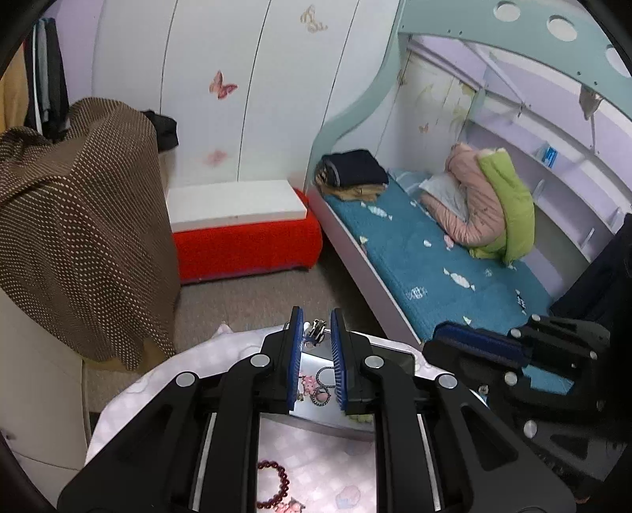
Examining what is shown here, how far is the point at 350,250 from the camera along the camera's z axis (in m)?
1.009

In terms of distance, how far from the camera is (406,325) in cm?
73.1

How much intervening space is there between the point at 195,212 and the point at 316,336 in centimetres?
95.9

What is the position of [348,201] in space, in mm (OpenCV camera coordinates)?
(156, -249, 1139)

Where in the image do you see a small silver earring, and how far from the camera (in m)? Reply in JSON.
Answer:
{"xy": [316, 328], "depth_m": 0.130}

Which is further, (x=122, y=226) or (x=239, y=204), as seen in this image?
(x=239, y=204)

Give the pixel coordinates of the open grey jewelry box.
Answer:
(399, 357)

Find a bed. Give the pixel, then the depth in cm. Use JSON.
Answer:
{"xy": [435, 252], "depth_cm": 100.5}

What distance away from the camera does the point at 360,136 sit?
4.032 ft

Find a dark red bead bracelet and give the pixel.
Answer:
(275, 487)

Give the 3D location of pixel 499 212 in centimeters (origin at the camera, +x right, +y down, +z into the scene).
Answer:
(88.6, -20.2, 91.6)

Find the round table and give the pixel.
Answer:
(130, 399)

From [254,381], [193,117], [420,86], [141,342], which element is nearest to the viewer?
[254,381]

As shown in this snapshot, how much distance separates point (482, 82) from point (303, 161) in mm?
1463

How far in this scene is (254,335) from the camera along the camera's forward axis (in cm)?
28.5

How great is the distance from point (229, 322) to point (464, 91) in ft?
6.715

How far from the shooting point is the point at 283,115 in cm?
101.5

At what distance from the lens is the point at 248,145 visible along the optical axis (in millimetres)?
1061

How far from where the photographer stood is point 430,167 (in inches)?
62.16

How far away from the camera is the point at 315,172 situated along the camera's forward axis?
1239 mm

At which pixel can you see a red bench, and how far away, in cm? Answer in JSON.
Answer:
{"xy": [245, 244], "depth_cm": 102.4}

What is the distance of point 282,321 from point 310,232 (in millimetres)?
433

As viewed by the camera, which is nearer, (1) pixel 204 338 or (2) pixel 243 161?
(1) pixel 204 338
